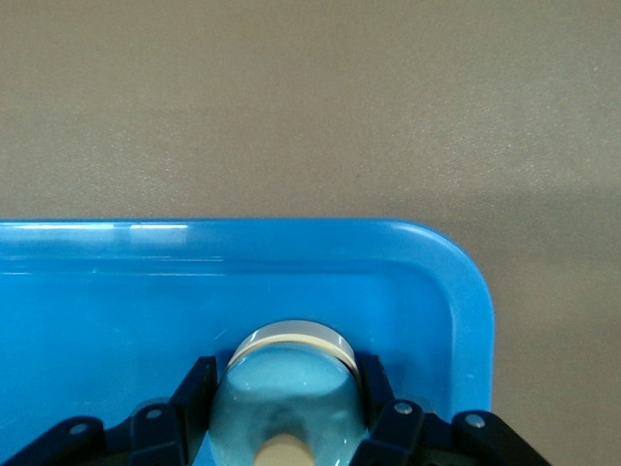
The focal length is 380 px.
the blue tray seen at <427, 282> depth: 12.9 cm
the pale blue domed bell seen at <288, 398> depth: 12.5 cm
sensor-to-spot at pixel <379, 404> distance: 11.9 cm
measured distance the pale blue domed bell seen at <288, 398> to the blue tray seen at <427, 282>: 6.1 cm
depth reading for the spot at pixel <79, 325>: 16.1 cm
